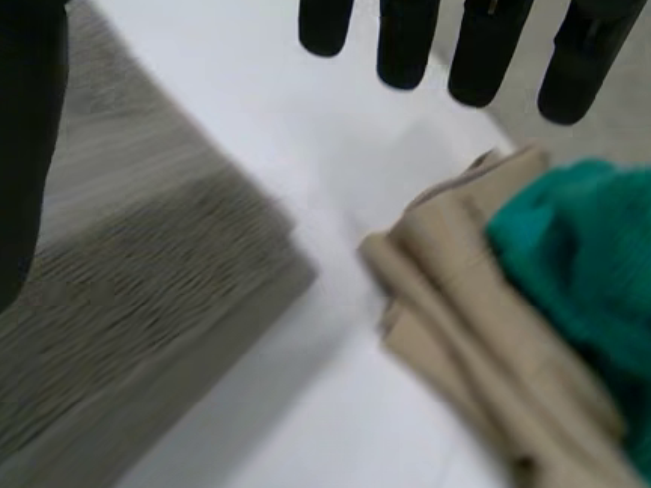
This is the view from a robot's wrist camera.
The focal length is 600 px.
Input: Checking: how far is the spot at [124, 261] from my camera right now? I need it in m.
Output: 0.211 m
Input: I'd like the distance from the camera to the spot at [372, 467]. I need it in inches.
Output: 9.2 in
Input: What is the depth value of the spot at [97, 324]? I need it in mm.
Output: 190 mm
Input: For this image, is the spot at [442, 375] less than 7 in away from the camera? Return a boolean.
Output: False
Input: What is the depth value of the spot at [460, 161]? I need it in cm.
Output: 50.6 cm
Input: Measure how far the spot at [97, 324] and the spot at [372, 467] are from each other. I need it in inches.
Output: 4.8 in
